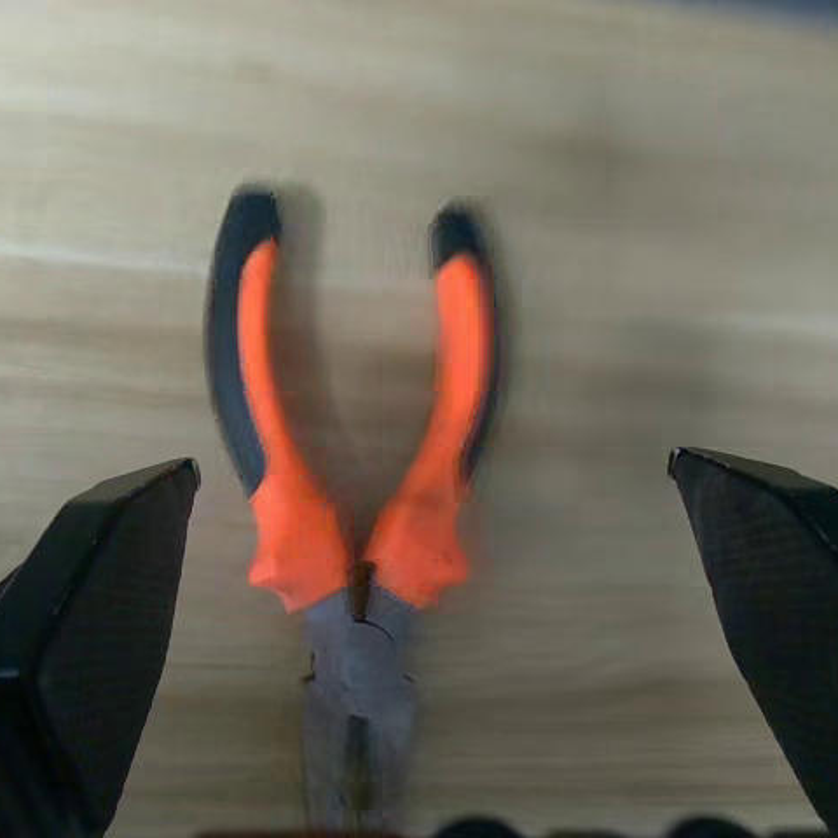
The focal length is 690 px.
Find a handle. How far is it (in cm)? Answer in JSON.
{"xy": [302, 559], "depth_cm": 14.1}
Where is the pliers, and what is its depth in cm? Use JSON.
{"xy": [357, 688], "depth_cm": 14.2}
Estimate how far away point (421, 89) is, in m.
0.184
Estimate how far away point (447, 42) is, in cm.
18.8
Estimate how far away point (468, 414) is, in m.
0.157
